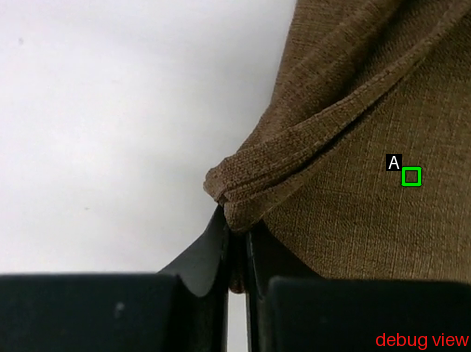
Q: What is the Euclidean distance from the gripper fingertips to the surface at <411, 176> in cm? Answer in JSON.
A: {"value_cm": 7.4}
